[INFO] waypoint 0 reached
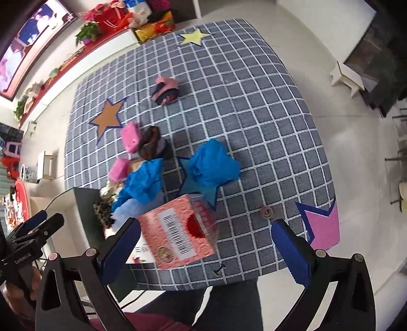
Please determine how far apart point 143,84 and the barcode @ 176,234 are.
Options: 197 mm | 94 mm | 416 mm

416 mm

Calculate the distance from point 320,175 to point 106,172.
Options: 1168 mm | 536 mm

536 mm

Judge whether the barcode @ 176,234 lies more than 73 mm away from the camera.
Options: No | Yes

Yes

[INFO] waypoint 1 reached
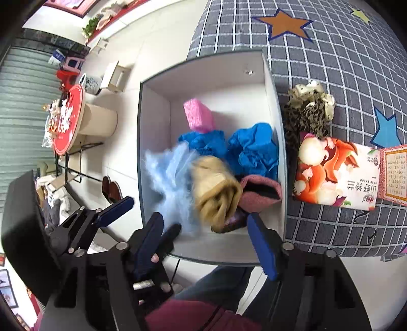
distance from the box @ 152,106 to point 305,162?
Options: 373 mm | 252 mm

252 mm

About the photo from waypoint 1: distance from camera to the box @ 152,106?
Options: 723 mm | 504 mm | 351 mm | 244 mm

244 mm

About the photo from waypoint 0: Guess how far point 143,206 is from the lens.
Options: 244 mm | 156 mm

244 mm

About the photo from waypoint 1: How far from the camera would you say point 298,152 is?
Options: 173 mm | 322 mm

173 mm

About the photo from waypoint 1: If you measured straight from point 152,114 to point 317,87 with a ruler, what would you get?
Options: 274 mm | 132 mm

274 mm

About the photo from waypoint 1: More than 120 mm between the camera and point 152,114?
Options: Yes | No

Yes

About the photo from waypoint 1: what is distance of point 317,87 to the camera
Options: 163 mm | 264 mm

163 mm

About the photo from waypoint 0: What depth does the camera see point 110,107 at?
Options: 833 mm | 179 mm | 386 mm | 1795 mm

386 mm

